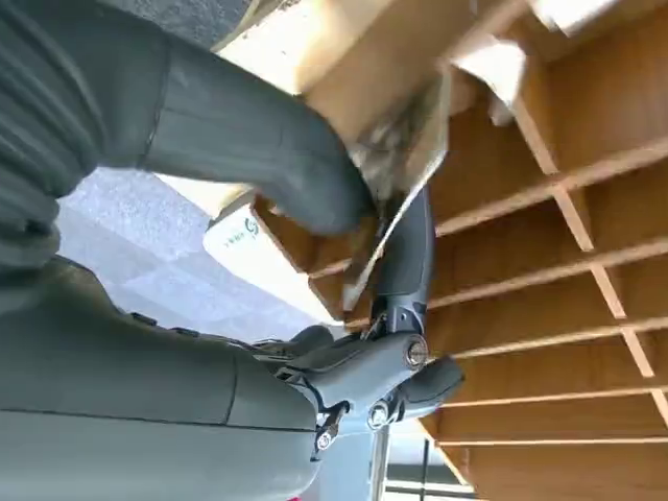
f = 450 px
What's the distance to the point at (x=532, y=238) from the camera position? It's about 0.144m away.
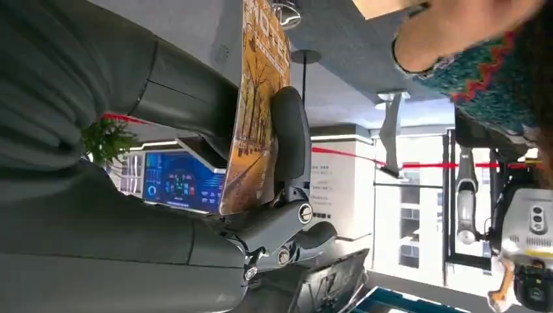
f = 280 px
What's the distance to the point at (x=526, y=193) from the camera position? It's about 1.389m away.
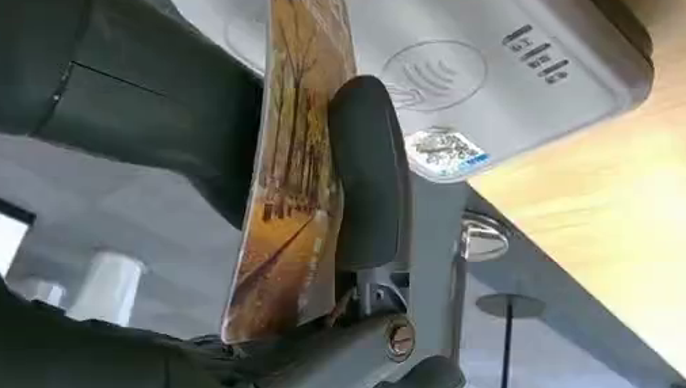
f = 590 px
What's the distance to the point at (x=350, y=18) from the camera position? It's about 0.149m away.
